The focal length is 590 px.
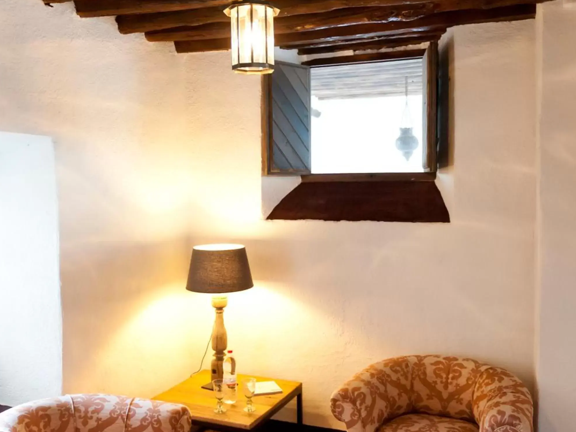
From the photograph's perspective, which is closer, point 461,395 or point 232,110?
point 461,395

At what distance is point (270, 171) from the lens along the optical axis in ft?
11.7

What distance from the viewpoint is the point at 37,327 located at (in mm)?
2961

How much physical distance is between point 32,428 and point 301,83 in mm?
2446

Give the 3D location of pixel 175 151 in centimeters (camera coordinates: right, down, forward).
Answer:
(-71, -41, 369)

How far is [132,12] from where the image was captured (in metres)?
2.88

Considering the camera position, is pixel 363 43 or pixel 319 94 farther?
pixel 319 94

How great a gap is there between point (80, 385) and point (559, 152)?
265 cm

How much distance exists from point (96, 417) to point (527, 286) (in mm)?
2270

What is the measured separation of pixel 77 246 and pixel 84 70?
905mm

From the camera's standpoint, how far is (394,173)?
349 centimetres

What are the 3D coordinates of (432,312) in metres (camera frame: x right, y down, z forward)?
(0.83, 0.55, 3.35)

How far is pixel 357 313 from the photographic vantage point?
11.5 ft

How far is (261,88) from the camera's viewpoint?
3590 millimetres

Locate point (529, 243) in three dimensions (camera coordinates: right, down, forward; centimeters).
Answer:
(129, 15, 312)

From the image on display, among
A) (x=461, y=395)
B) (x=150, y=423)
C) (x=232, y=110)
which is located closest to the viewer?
(x=150, y=423)

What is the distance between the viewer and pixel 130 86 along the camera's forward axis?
3319 millimetres

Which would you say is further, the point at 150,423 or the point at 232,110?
the point at 232,110

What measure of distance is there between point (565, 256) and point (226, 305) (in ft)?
6.24

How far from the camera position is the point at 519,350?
3190 mm

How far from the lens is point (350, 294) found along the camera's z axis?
11.5 ft

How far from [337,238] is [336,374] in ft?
2.72

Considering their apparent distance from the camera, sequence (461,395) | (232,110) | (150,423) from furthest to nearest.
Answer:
(232,110) → (461,395) → (150,423)
